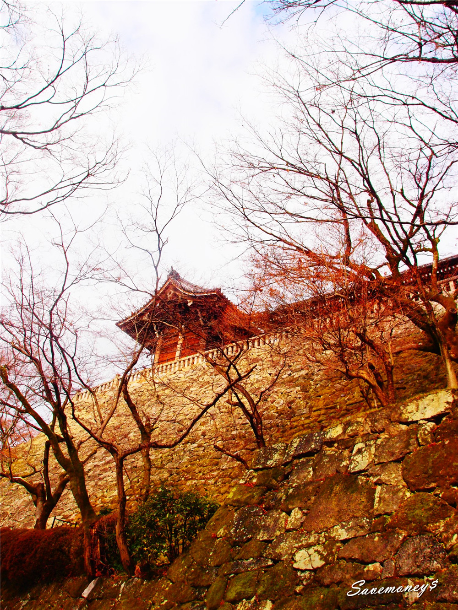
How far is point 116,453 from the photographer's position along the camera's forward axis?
22.5 ft

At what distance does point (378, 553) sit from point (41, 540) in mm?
6470

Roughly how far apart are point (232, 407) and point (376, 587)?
7592mm

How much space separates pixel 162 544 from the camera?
5.72 m

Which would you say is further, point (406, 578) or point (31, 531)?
point (31, 531)

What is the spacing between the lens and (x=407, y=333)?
9.01 meters

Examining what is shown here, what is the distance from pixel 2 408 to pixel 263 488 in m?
7.39

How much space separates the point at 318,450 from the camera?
477 cm

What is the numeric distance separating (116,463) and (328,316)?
14.7 feet

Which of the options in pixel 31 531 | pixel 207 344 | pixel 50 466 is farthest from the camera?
pixel 50 466

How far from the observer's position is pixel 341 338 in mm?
6156

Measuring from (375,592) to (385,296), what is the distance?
4952 mm

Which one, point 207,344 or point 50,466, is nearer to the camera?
point 207,344

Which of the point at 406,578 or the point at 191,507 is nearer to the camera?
the point at 406,578

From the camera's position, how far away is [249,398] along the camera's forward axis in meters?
8.28

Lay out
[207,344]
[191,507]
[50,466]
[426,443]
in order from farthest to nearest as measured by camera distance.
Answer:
1. [50,466]
2. [207,344]
3. [191,507]
4. [426,443]

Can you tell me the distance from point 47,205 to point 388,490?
5087mm

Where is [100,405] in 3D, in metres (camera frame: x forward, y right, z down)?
(15.30, -5.11, 4.00)

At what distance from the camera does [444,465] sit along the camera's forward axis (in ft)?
11.3

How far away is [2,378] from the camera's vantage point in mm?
7676

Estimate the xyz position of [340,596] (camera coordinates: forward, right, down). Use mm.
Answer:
(3186, 926, 2426)

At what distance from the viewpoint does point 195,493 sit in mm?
6848

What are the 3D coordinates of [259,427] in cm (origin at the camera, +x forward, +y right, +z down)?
(833, 67, 266)
